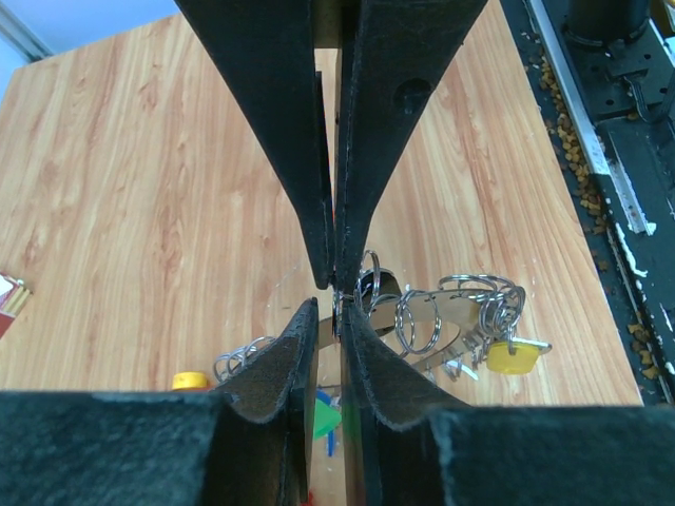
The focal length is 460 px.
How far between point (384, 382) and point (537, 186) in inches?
13.23

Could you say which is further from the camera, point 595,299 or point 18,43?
point 18,43

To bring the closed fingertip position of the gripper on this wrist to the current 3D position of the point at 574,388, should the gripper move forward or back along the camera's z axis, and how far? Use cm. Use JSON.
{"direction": "forward", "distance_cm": 15.2}

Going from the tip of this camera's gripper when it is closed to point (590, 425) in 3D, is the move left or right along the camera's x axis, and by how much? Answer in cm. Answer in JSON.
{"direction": "right", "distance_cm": 2.1}

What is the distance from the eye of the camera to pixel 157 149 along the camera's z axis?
0.530 m

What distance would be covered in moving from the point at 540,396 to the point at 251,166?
13.35 inches

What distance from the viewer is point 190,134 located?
0.524 metres

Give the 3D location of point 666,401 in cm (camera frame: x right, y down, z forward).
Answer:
(20.9, 9.4, 28.8)

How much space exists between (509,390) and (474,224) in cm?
13.4

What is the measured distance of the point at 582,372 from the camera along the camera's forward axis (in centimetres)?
30.4

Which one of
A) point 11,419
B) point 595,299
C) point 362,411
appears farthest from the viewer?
point 595,299

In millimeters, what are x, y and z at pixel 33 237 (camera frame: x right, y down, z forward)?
(-354, -18, 524)

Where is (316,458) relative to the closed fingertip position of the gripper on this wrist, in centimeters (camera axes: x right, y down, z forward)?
(-1.2, 13.0, 17.8)

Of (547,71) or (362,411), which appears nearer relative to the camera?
(362,411)

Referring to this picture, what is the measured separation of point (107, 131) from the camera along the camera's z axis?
573 mm

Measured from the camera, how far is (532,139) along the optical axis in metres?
0.394

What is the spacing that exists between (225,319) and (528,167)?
0.957ft

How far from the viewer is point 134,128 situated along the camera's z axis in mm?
560

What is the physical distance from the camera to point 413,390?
0.267 feet

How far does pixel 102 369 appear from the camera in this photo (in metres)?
0.414

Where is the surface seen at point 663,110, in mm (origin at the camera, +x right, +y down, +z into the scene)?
(258, -113, 360)

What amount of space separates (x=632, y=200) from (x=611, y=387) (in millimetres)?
145

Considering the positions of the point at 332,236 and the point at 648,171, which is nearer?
the point at 332,236

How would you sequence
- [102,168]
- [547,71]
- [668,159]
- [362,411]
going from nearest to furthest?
[362,411] → [668,159] → [547,71] → [102,168]

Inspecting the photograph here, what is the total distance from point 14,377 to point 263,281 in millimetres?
270

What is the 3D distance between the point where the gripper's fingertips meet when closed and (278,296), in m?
0.253

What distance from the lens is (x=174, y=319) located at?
416 millimetres
